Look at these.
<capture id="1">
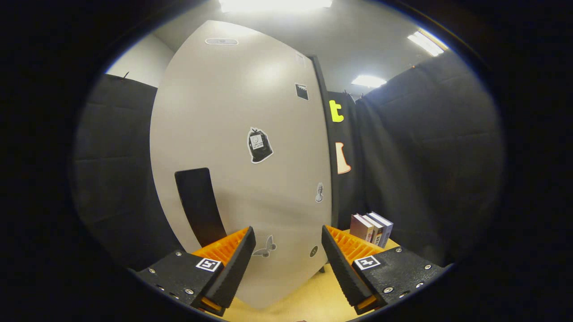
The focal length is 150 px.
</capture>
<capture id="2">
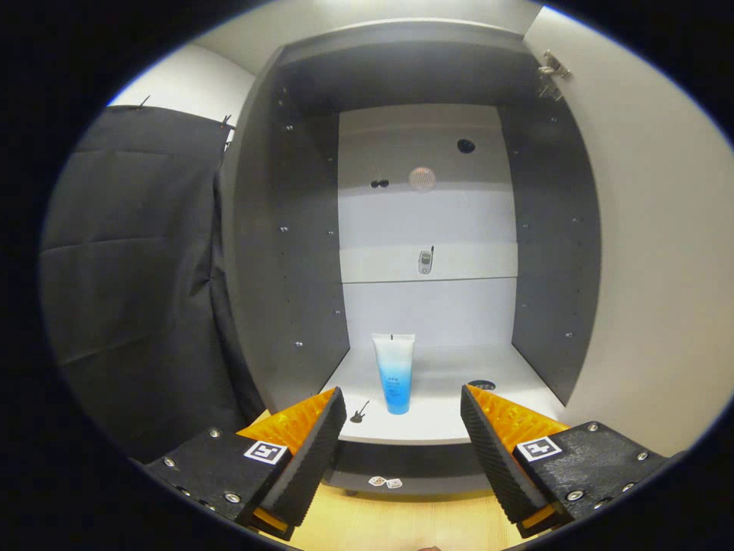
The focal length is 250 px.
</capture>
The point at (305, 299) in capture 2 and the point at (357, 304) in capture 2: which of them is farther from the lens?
Looks like the point at (357, 304) in capture 2.
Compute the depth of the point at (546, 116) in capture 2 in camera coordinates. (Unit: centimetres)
Around 19.5 cm.
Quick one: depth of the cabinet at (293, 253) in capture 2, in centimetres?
30.4 cm.
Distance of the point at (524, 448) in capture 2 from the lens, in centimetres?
I'd say 5.2 cm.
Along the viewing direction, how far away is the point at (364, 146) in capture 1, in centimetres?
About 118.6 cm from the camera.
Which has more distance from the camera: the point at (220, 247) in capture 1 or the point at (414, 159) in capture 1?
I think the point at (414, 159) in capture 1.
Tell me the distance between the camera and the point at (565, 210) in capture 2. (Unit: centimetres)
About 21.7 cm from the camera.
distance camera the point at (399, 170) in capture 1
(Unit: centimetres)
Approximately 83.1 cm.
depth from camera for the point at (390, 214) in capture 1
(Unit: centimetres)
Looks like 85.3 cm.
